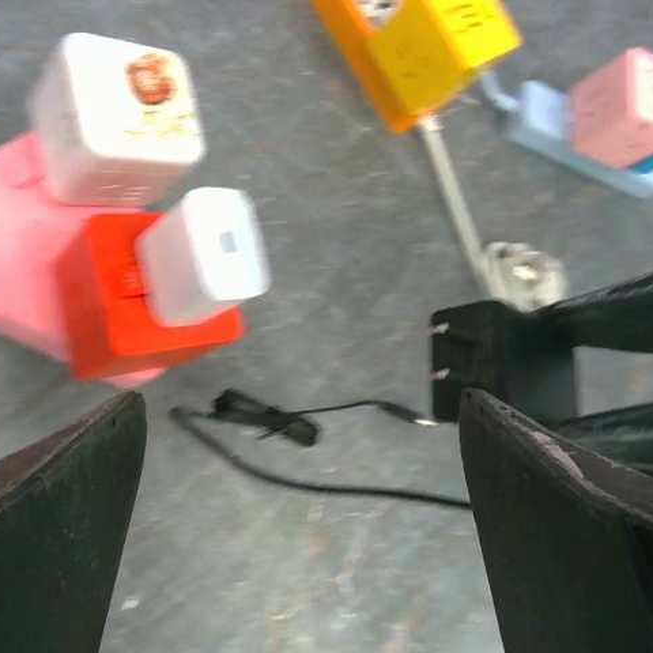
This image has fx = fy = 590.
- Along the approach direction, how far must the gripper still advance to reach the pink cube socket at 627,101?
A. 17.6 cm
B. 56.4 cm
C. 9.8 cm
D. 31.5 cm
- D.
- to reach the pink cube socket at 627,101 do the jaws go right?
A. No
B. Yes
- B.
